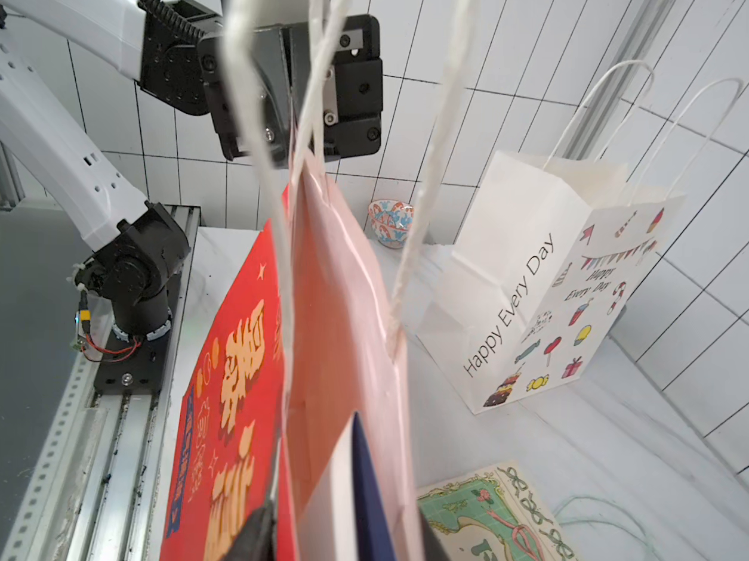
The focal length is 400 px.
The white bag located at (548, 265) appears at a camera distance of 0.399 meters.
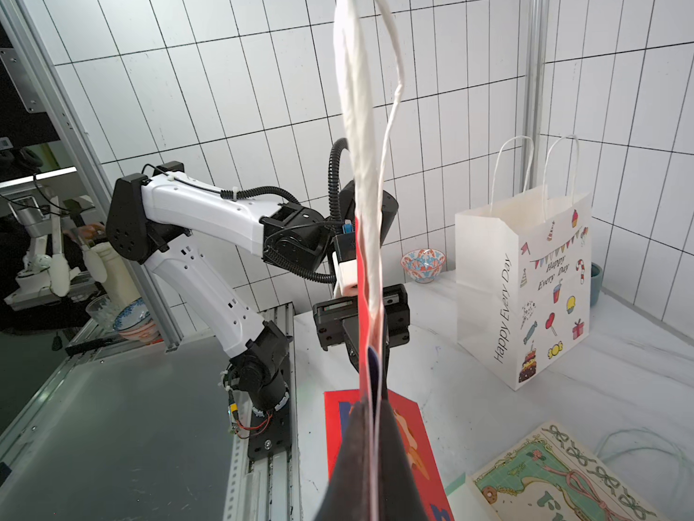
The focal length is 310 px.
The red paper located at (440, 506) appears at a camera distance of 0.235 meters.
